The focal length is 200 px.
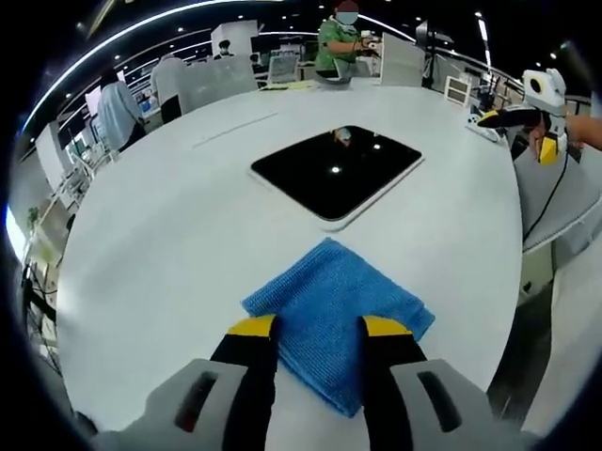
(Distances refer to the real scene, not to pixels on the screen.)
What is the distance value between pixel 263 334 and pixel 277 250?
95 mm

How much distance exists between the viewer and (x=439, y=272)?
14.9cm

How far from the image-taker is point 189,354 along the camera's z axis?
0.366 ft

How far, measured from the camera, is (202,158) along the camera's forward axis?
0.32 metres

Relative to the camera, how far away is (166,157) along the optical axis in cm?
35.8

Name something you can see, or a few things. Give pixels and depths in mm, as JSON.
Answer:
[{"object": "table", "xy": [150, 245], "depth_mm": 185}]

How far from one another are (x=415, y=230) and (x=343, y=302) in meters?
0.11

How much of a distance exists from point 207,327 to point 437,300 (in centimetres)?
18.8

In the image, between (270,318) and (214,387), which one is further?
(270,318)

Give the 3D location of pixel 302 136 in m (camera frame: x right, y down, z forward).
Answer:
(-0.017, -0.171, 0.337)

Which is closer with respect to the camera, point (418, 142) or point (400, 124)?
point (418, 142)

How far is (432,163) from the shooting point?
0.27 m

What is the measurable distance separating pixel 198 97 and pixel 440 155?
1131 millimetres

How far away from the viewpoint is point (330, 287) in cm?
13.2

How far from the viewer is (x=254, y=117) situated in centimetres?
45.0

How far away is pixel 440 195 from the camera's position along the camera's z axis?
217 mm

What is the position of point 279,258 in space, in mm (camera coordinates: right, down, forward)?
(-28, 25, 170)

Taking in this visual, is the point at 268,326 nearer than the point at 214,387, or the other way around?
the point at 214,387
